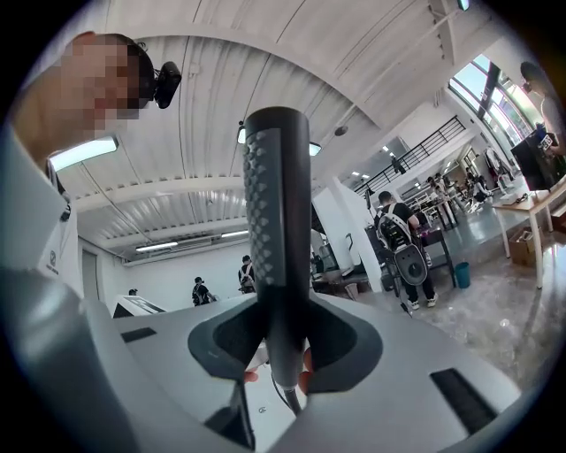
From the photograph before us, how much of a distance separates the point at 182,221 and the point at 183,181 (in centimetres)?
151.4

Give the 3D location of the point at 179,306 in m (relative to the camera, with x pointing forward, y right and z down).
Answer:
(3.144, -3.326, 2.446)

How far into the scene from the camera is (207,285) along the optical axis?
3853 millimetres

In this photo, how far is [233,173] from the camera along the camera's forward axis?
2.095m

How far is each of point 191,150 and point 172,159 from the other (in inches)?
11.92

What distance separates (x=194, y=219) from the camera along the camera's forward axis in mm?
2899

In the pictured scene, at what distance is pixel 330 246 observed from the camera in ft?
14.880

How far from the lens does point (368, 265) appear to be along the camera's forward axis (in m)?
2.405

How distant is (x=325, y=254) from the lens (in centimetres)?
457.6

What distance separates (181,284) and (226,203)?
316.8 centimetres

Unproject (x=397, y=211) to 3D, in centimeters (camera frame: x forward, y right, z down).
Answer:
(128.5, 130.3, -20.1)

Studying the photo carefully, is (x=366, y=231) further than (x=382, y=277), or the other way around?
(x=366, y=231)

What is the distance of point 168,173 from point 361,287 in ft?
13.400

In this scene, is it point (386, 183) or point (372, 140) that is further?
point (386, 183)

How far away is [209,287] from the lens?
3.863m

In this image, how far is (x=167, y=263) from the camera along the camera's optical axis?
345.5 cm

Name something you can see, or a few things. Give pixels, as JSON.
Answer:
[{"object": "white sleeve", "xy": [40, 265]}]

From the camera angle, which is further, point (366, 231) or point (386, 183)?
point (386, 183)
